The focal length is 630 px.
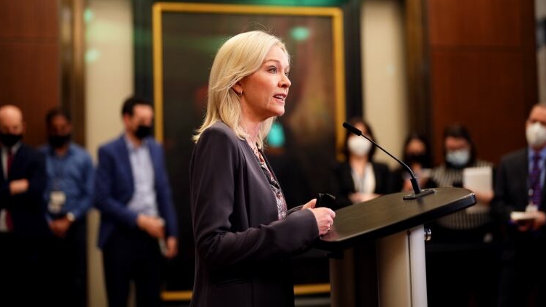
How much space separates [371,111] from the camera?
5.81 m

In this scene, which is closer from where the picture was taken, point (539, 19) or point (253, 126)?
point (253, 126)

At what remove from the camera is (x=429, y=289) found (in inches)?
165

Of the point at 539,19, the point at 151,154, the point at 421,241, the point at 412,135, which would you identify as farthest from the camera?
the point at 539,19

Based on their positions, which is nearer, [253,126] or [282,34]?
[253,126]

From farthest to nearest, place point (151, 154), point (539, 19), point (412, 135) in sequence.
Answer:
point (539, 19), point (412, 135), point (151, 154)

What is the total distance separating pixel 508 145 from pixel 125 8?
355cm

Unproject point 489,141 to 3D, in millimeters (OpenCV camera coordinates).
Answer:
(1895, -102, 5496)

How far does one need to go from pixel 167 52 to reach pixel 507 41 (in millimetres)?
3001

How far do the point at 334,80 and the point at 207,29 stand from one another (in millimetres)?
1219

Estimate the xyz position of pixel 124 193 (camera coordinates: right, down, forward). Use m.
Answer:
(-0.92, 0.25, 3.88)

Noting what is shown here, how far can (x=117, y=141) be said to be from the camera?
12.9 ft

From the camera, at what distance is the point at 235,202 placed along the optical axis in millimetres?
1498

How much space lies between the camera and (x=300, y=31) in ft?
18.5

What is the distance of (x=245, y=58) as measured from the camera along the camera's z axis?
1592 mm

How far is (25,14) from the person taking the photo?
4886 mm

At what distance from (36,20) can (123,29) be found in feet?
2.56

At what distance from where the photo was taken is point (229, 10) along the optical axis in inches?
218

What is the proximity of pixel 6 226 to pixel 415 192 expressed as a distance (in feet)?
10.1

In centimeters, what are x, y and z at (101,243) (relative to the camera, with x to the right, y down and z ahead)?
(-104, 55, 383)

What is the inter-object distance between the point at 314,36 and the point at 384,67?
73cm

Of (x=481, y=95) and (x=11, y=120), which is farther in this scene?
(x=481, y=95)

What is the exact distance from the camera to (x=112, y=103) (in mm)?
5397
